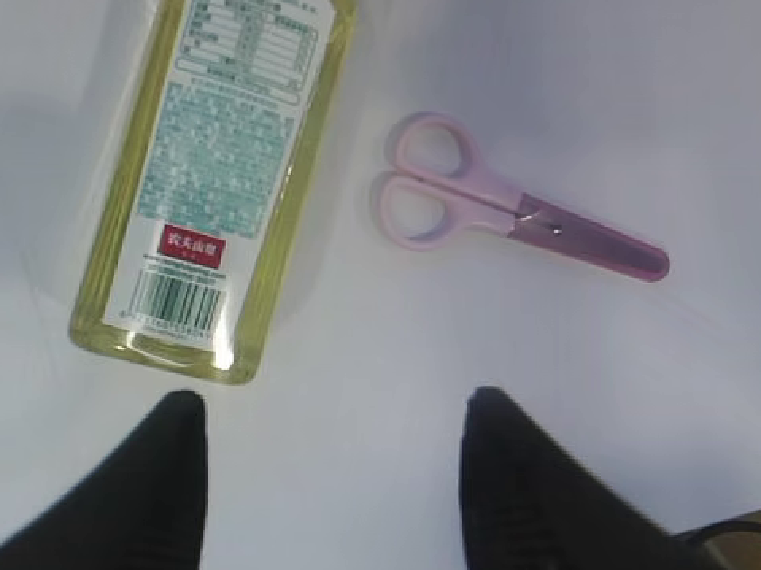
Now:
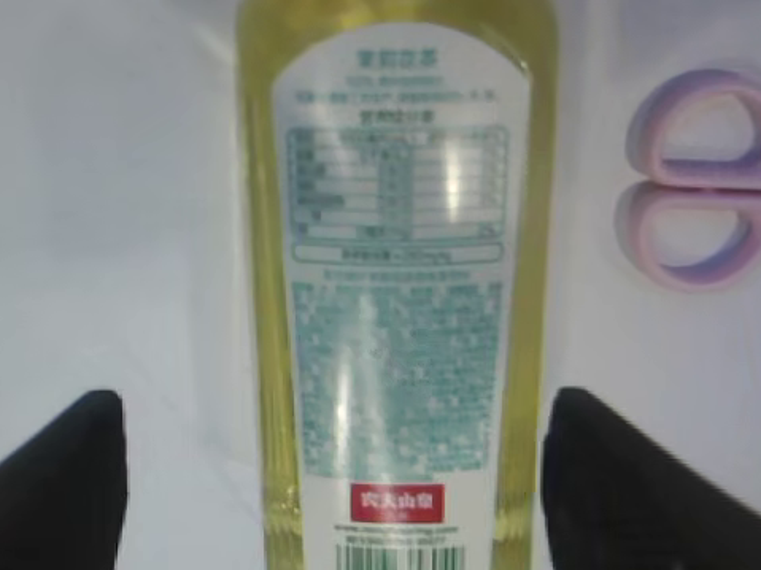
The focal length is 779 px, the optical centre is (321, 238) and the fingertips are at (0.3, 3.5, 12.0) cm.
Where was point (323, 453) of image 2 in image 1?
[153, 199]
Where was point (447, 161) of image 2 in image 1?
[281, 35]
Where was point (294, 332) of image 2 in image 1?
[160, 114]
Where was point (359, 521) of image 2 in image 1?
[162, 254]
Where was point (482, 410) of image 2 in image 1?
[262, 198]
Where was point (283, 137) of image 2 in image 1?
out of view
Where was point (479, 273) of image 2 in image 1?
[282, 108]
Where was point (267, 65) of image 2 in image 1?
out of view
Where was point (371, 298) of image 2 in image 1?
[215, 101]
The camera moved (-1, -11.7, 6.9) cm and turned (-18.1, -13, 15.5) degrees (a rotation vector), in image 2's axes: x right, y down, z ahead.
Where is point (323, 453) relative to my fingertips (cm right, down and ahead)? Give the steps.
Same point in image 1: (153, 199)
Lens distortion: small
Corrected for the turn = (153, 199) rotated by (18.1, 13, -15.5) degrees = (288, -29)
Disparity in y = -29 − 453 = -482 px
Pixels from centre = -29 − 238 = -267 px
Depth = (focal length × move down − pixels from centre × move ahead) ÷ disparity = (779 × (-11.7) − (-267) × 6.9) ÷ (-482) = (-9114.3 − (-1842.3)) ÷ (-482) = -7272 ÷ (-482) = 15.1 cm
Right of the camera = (x − centre x) × depth ÷ focal length = (323 − 321) × 15.1 ÷ 779 = 0.0 cm
Down from the camera = (y − centre y) × depth ÷ focal length = (453 − 238) × 15.1 ÷ 779 = 4.2 cm
Offset = (right, down, depth) − fingertips = (0.0, 4.2, 15.1) − (0.3, 3.5, 12.0) = (-0.3, 0.7, 3.1) cm
Is that point where the fingertips would close? no
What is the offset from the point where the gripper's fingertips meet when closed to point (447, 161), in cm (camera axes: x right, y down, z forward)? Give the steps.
Same point in image 1: (281, 35)
Lens distortion: small
Corrected for the turn = (281, 35) rotated by (18.1, 13, -15.5) degrees = (367, -266)
Disparity in y = -266 − 161 = -427 px
Pixels from centre = -266 − 238 = -504 px
Depth = (focal length × move down − pixels from centre × move ahead) ÷ disparity = (779 × (-11.7) − (-504) × 6.9) ÷ (-427) = (-9114.3 − (-3477.6)) ÷ (-427) = -5636.7 ÷ (-427) = 13.2 cm
Right of the camera = (x − centre x) × depth ÷ focal length = (447 − 321) × 13.2 ÷ 779 = 2.1 cm
Down from the camera = (y − centre y) × depth ÷ focal length = (161 − 238) × 13.2 ÷ 779 = -1.3 cm
Offset = (right, down, depth) − fingertips = (2.1, -1.3, 13.2) − (0.3, 3.5, 12.0) = (1.8, -4.8, 1.2) cm
Is that point where the fingertips would close? no
